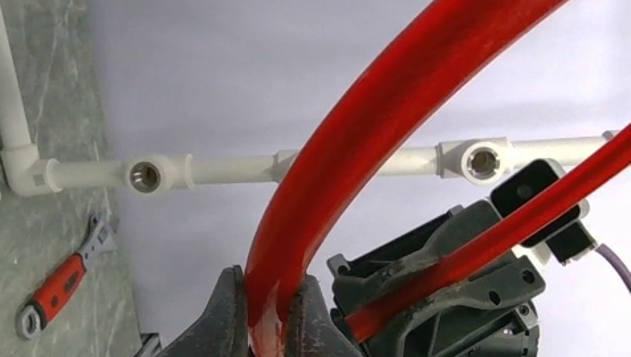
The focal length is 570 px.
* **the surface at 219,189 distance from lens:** 0.854 m
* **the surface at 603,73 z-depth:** 0.811 m
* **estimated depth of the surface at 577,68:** 0.810 m
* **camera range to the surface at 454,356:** 0.303 m
